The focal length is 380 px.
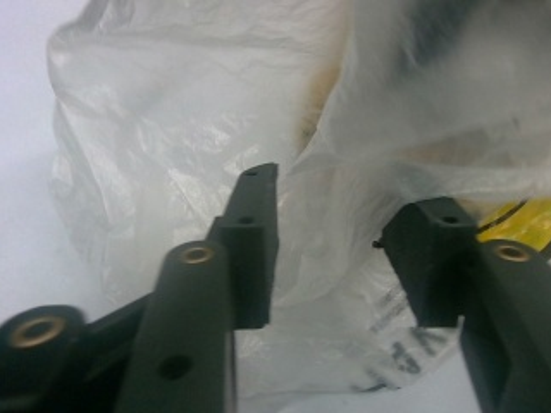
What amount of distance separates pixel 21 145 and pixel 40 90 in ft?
0.16

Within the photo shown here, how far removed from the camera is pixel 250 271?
0.08 m

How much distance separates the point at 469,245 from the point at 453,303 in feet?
0.05

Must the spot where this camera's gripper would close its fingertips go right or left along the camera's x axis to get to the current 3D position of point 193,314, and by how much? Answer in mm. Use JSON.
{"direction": "left", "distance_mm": 33}

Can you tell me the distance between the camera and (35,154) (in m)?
0.21

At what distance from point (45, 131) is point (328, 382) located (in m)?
0.20

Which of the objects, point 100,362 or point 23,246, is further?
point 23,246

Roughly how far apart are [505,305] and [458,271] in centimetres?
1.9

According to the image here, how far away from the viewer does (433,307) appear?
0.268 feet

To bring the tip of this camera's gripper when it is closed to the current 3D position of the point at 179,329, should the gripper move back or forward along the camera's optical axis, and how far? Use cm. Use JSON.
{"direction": "back", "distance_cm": 5.2}

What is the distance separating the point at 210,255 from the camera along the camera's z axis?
0.08 meters

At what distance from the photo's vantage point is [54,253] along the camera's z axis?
16.9 centimetres

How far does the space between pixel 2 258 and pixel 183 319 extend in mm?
145

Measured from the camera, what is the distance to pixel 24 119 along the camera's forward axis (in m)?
0.22

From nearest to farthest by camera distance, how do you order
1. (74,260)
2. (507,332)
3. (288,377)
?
1. (507,332)
2. (288,377)
3. (74,260)

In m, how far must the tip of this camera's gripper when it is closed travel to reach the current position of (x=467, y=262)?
0.04

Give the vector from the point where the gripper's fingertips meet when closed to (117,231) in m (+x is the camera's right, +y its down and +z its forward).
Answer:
(-0.084, 0.008, 0.049)

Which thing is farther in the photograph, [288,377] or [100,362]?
[288,377]

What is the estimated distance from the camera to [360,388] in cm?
13.8

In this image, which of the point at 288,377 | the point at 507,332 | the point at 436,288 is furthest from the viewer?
the point at 288,377

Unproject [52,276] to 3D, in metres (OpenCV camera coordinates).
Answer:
(-0.092, 0.029, 0.162)

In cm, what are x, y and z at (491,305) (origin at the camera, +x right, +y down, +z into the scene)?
(3.7, 1.7, 6.1)

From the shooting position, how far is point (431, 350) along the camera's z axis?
0.15m

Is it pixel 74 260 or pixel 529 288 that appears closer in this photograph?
pixel 529 288

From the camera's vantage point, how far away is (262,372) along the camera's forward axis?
0.459ft

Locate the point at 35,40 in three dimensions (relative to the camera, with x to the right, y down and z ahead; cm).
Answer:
(-16.7, -11.6, 27.5)
